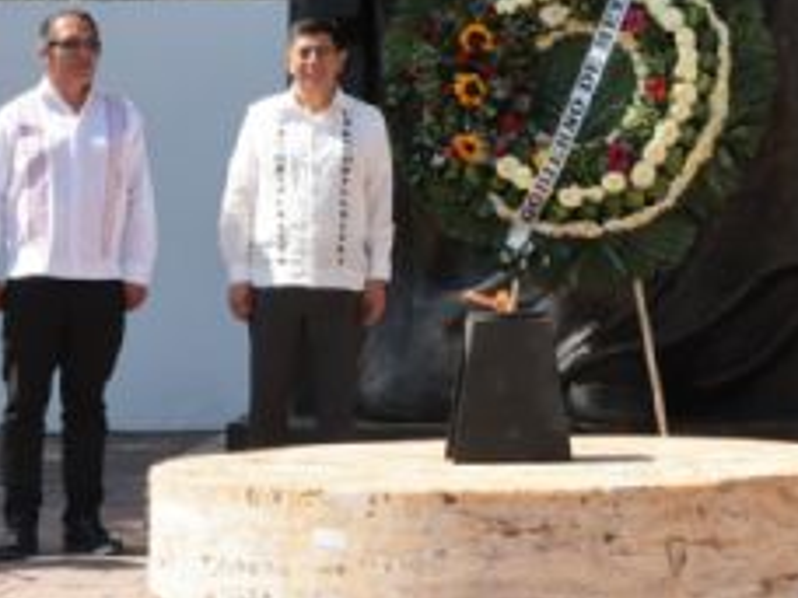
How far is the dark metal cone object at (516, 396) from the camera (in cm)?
661.7
